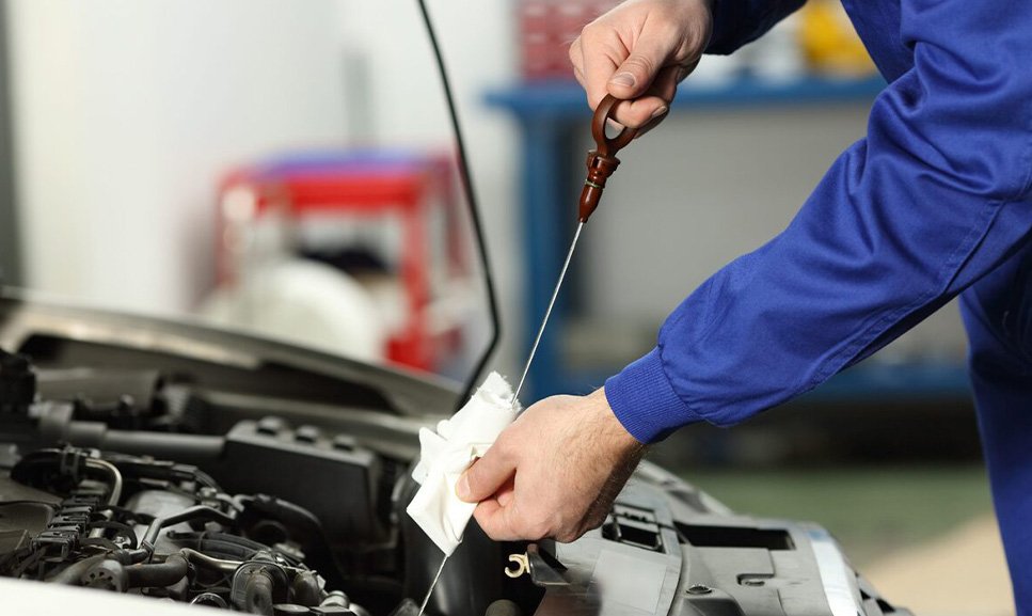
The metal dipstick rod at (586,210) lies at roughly 1.8 metres from the camera.
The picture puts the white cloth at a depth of 1.7 metres.
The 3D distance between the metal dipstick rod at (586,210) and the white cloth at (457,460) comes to 0.3 metres.
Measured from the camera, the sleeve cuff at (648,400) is 1.6 metres away.
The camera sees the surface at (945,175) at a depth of 1.5 metres.
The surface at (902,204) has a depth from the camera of 1.5 metres.
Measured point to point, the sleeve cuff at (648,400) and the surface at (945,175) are 0.3 metres apart.
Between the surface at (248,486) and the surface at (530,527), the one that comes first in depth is the surface at (530,527).
